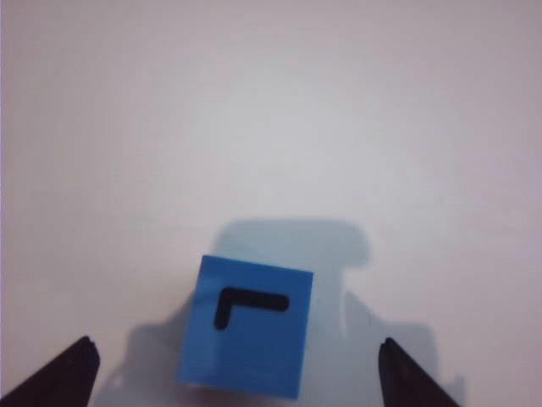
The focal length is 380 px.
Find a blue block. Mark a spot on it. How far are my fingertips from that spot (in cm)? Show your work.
Where the fingertips would meet: at (239, 352), depth ≈ 9.6 cm
Blue block: at (243, 345), depth ≈ 15.7 cm
Ahead = object depth − fingertip depth = 15.7 − 9.6 = 6.1 cm
Right of the fingertips ≈ -0.4 cm
Down from the fingertips ≈ 2.1 cm
Total distance = √(ahead² + right² + down²) = √(6.1² + (-0.4)² + 2.1²) = 6.5 cm
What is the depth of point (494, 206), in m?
0.230
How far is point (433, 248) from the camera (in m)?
0.222
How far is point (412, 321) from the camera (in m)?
0.211
